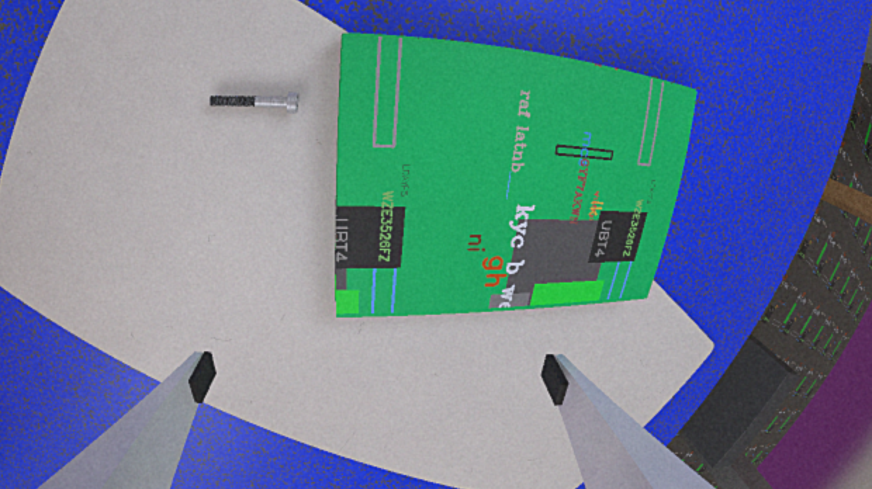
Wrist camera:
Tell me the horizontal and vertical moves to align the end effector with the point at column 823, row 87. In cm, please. Right 37.4 cm; up 11.5 cm
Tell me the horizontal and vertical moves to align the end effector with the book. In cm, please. Right 5.4 cm; up 3.2 cm
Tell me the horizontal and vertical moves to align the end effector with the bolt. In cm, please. Left 5.1 cm; up 6.7 cm
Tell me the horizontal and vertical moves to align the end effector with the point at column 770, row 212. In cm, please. Right 31.4 cm; up 0.2 cm
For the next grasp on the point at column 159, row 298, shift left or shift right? Left
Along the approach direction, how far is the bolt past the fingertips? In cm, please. 8.6 cm
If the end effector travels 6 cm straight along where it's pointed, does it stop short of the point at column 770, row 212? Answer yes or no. Yes
